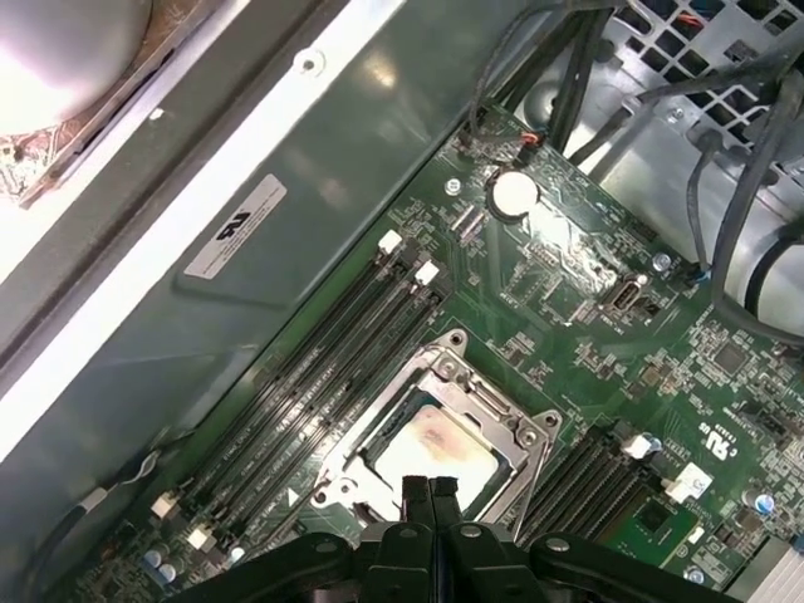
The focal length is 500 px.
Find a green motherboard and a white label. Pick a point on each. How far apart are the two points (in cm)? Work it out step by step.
Green motherboard: pixel (584, 319), depth ≈ 22.6 cm
White label: pixel (230, 238), depth ≈ 11.9 cm
Difference across the image ≈ 12.6 cm
Depth difference = 22.6 − 11.9 = 10.7 cm
Total distance = √(difference across the image² + depth difference²) = √(12.6² + 10.7²) = 16.5 cm
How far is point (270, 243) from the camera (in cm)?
14.4
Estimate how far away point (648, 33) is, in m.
0.220
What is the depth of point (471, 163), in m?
0.229
